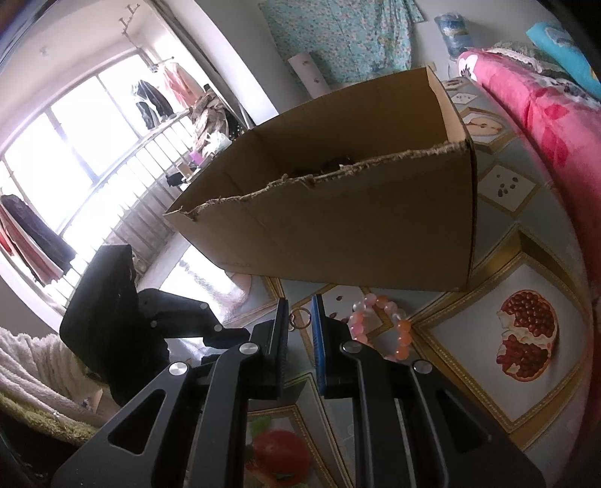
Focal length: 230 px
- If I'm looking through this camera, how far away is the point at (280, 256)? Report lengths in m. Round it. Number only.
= 0.20
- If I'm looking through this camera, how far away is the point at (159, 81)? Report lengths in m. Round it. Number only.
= 1.67
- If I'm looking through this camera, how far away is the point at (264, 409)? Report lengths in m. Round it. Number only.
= 0.16
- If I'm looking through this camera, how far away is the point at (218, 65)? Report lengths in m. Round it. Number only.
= 1.40
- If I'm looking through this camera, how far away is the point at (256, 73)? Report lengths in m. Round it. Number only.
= 1.45
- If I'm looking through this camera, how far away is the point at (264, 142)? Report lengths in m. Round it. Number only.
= 0.36
